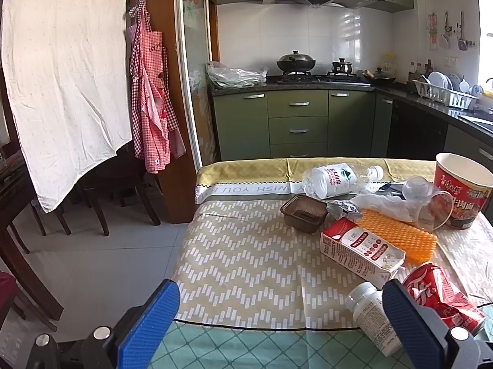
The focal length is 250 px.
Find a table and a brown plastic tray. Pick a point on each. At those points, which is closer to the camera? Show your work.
Table: pixel (243, 256), depth ≈ 35.7 cm
Brown plastic tray: pixel (303, 212), depth ≈ 39.7 cm
Compare the depths: 35.7 < 39.7
Answer: table
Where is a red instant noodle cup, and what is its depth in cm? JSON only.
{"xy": [464, 190], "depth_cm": 32.9}
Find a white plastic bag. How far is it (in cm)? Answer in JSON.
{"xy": [382, 204], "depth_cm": 38.8}
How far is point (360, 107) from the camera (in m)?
1.739
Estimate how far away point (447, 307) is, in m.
0.196
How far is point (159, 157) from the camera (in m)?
1.180
